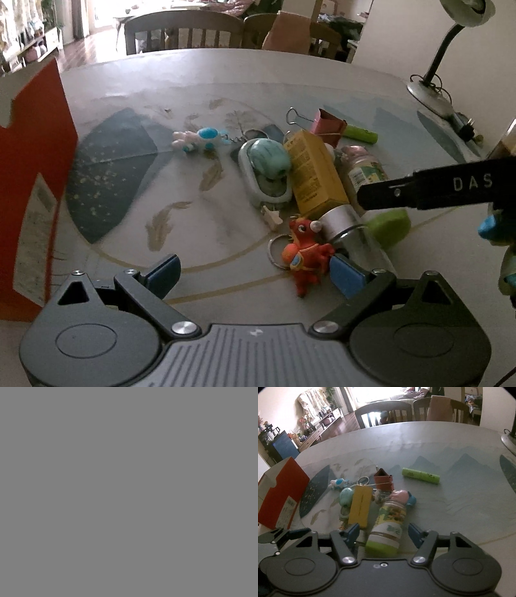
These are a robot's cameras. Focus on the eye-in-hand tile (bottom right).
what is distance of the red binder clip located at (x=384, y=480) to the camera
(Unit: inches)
8.0
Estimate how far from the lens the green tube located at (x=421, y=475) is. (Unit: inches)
9.1
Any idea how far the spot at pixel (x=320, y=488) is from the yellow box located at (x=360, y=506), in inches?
7.2
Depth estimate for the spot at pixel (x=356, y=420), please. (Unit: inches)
109.4
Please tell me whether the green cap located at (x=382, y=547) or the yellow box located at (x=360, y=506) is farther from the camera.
yellow box
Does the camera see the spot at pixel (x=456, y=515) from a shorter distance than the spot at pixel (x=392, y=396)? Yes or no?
yes
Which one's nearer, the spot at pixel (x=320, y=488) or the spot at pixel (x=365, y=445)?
spot at pixel (x=320, y=488)
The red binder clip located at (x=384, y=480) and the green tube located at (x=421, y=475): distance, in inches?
3.1
